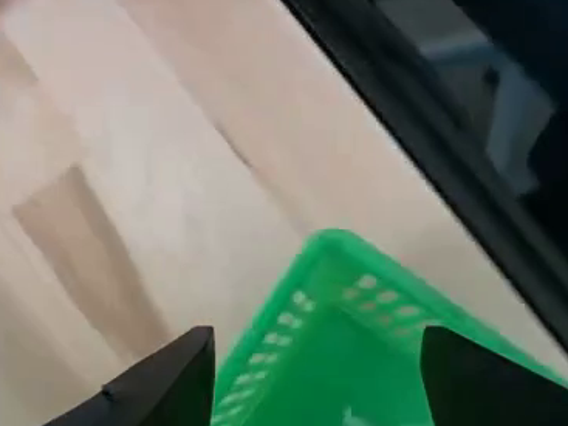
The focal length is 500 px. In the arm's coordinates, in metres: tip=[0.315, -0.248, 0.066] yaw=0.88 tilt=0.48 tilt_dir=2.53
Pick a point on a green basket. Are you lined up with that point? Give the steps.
Green basket: pixel (347, 400)
Where the gripper would land: (317, 343)
Error right in the image ~ 0.011 m
Error up in the image ~ -0.022 m
Image right, in the arm's axes = (cos(yaw), sin(yaw)) = (cos(0.88), sin(0.88)) = (0.637, 0.771)
Image up, in the arm's axes = (-sin(yaw), cos(yaw)) = (-0.771, 0.637)
Move = error right * image right + error up * image up = 0.011 * (0.637, 0.771) + (-0.022) * (-0.771, 0.637) = (0.024, -0.006) m
Target = tip + move = (0.315, -0.248) + (0.024, -0.006) = (0.339, -0.254) m
Length of the move = sqrt(0.024**2 + (-0.006)**2) = 0.025 m
Lined up (within 0.02 m)? 0.025 >= 0.02, so no
